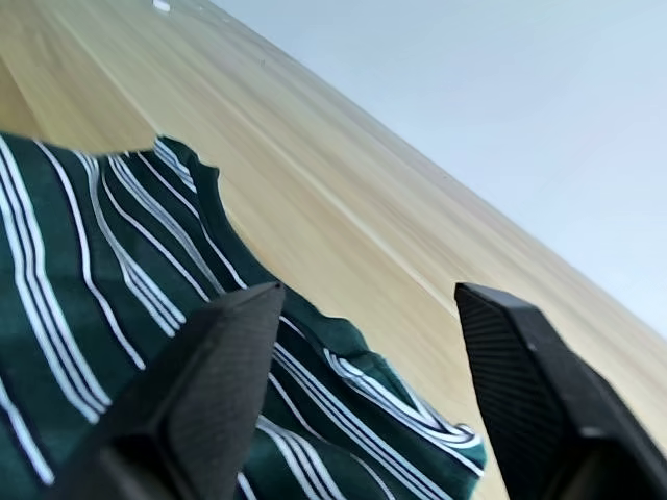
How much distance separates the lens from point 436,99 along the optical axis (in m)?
0.551

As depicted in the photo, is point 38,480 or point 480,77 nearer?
point 38,480

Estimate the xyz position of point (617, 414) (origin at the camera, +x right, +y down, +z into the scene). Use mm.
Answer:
(47, 25, 54)

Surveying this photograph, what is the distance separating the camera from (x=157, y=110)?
0.302 meters

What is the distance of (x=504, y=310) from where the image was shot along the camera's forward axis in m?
0.069

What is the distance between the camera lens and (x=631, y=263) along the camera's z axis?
486mm

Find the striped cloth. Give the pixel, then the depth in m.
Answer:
(95, 261), 0.152 m

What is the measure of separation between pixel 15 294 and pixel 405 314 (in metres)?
0.229

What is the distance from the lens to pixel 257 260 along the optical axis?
8.73 inches

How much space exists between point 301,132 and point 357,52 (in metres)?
0.281

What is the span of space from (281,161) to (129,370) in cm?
26.7

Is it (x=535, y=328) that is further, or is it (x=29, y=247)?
(x=29, y=247)

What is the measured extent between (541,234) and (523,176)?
10.4cm

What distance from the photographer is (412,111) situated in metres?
0.580

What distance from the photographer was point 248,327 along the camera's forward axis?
0.078 metres

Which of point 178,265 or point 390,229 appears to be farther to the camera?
point 390,229

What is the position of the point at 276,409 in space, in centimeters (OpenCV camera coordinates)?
(-3.0, 6.6, 14.7)

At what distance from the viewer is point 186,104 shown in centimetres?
33.4
